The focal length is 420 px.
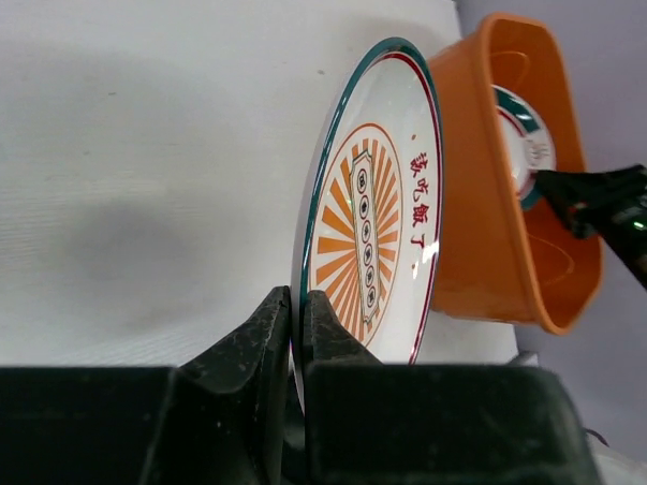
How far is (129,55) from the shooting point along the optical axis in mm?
352

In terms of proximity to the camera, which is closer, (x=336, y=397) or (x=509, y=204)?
(x=336, y=397)

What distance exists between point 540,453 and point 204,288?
366 mm

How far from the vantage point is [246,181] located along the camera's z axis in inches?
16.44

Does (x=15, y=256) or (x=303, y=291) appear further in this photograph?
(x=15, y=256)

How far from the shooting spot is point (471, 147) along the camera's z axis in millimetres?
463

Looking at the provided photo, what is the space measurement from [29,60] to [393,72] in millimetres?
273

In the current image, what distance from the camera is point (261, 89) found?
1.458ft

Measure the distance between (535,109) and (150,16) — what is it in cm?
55.3

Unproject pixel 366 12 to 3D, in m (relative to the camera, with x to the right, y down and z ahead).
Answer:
(0.059, -0.319, 0.587)

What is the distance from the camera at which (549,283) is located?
643 mm

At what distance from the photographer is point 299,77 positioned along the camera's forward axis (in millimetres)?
485

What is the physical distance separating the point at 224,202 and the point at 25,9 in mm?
205

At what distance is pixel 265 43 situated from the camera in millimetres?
455

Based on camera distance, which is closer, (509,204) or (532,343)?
(509,204)

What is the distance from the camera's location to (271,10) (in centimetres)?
46.7

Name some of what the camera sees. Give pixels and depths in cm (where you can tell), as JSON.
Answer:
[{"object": "white countertop", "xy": [141, 150], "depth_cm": 35.0}, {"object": "sunburst plate", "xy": [371, 231]}, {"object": "orange bin", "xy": [479, 204], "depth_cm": 48.0}, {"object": "teal-rimmed plate", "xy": [525, 134]}]

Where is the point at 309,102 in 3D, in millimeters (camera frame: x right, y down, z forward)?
(-16, -162, 491)
